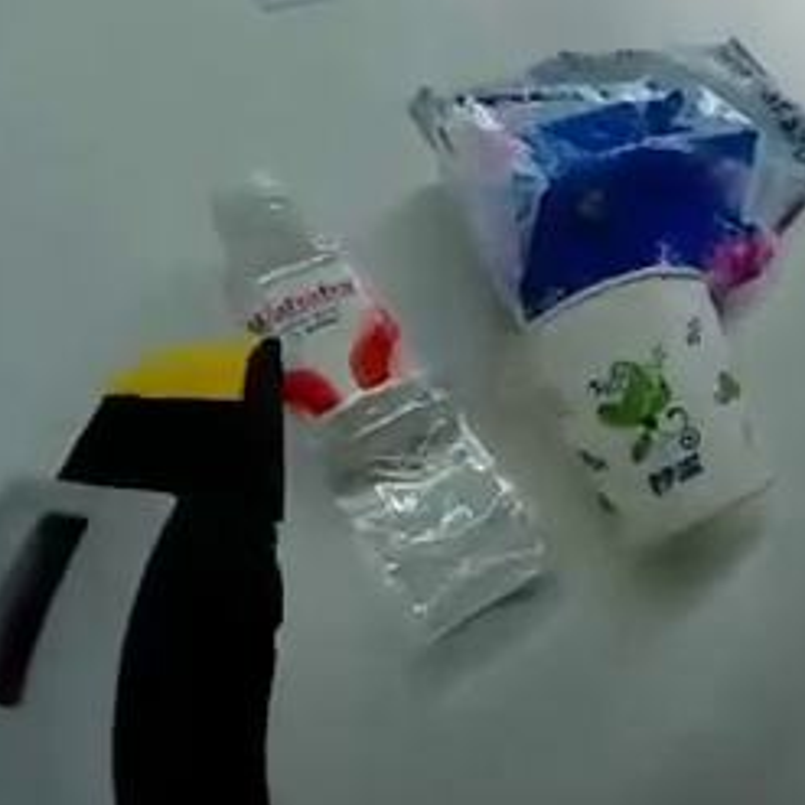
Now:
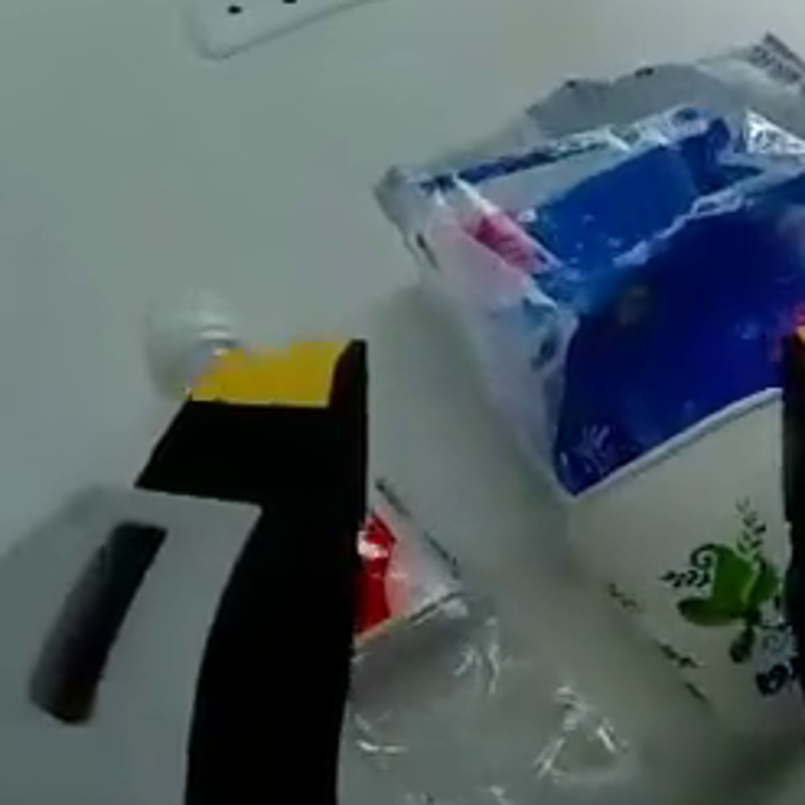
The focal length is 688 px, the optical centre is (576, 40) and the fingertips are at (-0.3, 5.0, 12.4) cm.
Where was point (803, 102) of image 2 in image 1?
[752, 92]
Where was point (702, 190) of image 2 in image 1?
[655, 134]
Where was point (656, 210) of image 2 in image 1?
[618, 139]
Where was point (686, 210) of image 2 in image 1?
[639, 140]
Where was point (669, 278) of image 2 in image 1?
[621, 187]
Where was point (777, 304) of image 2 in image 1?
[706, 231]
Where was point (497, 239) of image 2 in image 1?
[497, 143]
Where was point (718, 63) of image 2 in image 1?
[687, 54]
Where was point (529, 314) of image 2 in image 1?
[517, 182]
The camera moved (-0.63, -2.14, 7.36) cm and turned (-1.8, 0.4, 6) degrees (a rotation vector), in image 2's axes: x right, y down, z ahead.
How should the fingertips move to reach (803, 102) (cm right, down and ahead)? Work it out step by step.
In image 1: (752, 92)
Lens distortion: too large to triangulate
Estimated depth ≈ 30.6 cm
Right of the camera ≈ 10.5 cm
Down from the camera ≈ 2.9 cm
Offset = (right, down, depth) − fingertips = (10.5, 2.9, 30.6) − (-0.3, 5.0, 12.4) = (10.8, -2.1, 18.2) cm
Between the fingers? no
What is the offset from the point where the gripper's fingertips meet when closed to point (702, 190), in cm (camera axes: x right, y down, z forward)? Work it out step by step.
In image 1: (655, 134)
Lens distortion: small
With the camera's turn undone = (655, 134) rotated by (1.8, -0.4, -6) degrees = (658, 104)
Disparity in y = 104 − 190 = -86 px
Pixels from centre = 104 − 40 = 64 px
Depth = (focal length × move down − pixels from centre × move ahead) / disparity = (688 × (-2.14) − 64 × 7.36) / (-86) = (-1472.32 − 471.04) / (-86) = -1943.36 / (-86) = 22.6 cm
Right of the camera ≈ 4.3 cm
Down from the camera ≈ 5.1 cm
Offset = (right, down, depth) − fingertips = (4.3, 5.1, 22.6) − (-0.3, 5.0, 12.4) = (4.6, 0.1, 10.2) cm
Between the fingers? no
